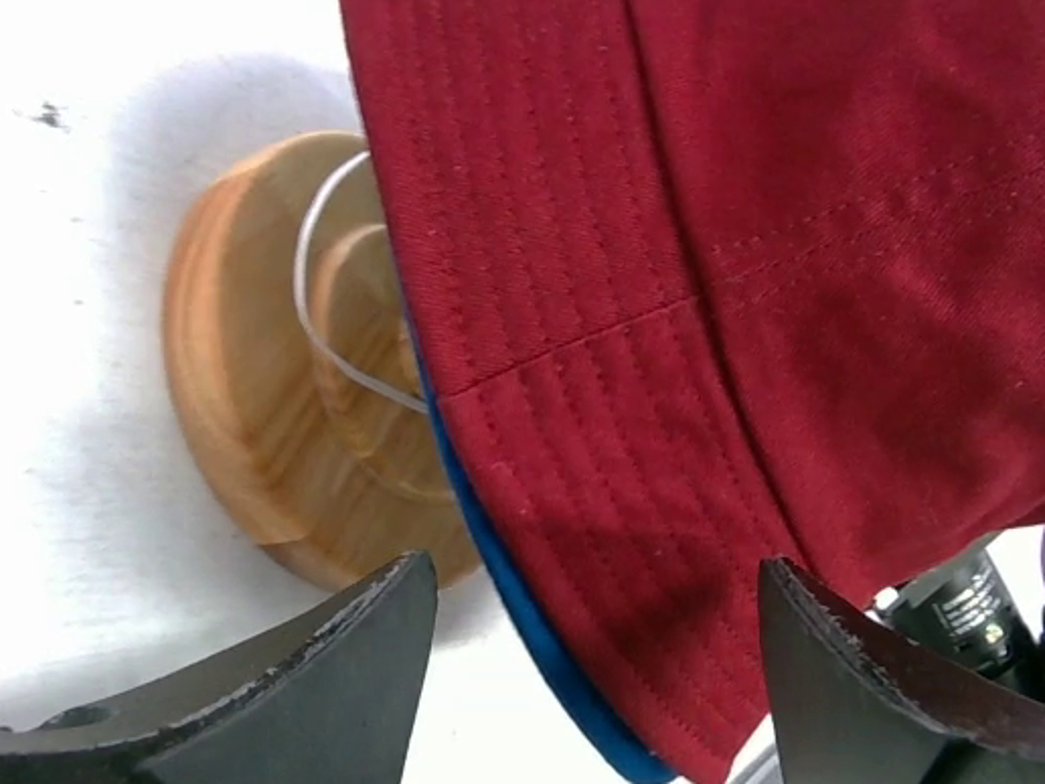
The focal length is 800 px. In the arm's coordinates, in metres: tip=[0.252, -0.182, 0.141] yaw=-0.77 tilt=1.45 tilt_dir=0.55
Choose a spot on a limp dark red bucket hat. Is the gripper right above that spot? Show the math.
Limp dark red bucket hat: pixel (813, 274)
Going straight down, the gripper lands at: (544, 575)
Error right in the image ≈ -0.008 m (as if seen from straight overhead; perspective puts the point's pixel right of the landing spot)
Error up in the image ≈ 0.046 m
Image right, in the arm's axes = (cos(yaw), sin(yaw)) = (cos(-0.77), sin(-0.77)) = (0.718, -0.696)
Image up, in the arm's axes = (-sin(yaw), cos(yaw)) = (0.696, 0.718)
Move = error right × image right + error up × image up = -0.008 × (0.718, -0.696) + 0.046 × (0.696, 0.718) = (0.026, 0.039) m
Target = tip + move = (0.252, -0.182) + (0.026, 0.039) = (0.278, -0.143) m
Length of the move = √(0.026² + 0.039²) = 0.047 m
Lined up (within 0.02 m)? 0.047 ≥ 0.02, so no
